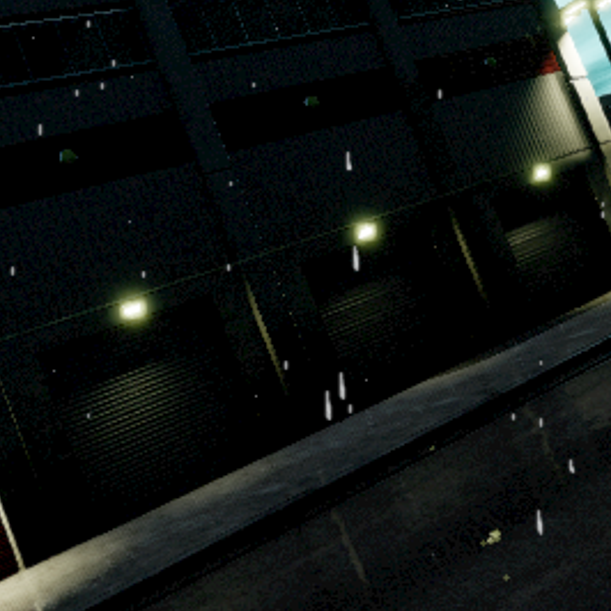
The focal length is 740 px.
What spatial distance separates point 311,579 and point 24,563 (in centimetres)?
823

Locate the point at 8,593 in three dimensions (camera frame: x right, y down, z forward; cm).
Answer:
(-571, 554, 1299)

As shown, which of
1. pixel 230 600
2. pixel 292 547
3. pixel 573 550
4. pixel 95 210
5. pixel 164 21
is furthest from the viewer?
pixel 164 21

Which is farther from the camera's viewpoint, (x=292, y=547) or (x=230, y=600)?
(x=292, y=547)

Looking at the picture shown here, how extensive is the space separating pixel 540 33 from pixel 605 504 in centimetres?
2415

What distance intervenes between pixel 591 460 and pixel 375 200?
44.3ft

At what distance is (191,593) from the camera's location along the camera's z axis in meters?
10.4

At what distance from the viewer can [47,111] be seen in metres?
17.7

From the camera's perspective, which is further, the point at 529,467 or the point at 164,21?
the point at 164,21

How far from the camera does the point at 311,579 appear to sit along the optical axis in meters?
9.45

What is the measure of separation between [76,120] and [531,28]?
18.2 meters

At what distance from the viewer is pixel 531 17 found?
2938 cm

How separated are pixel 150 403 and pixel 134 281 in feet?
10.1

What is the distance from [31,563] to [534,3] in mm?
26023

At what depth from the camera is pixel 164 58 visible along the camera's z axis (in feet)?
64.9

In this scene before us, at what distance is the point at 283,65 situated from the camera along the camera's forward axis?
22.3 meters

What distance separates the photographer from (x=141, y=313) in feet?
58.5

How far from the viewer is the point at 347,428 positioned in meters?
18.5

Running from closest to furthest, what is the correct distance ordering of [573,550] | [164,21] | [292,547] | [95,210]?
[573,550] < [292,547] < [95,210] < [164,21]

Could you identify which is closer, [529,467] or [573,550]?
[573,550]

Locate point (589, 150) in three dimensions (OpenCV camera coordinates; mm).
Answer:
(9604, -5445, 29322)

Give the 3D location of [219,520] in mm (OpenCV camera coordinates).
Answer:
(-1652, 3940, 13256)

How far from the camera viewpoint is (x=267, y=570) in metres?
10.4
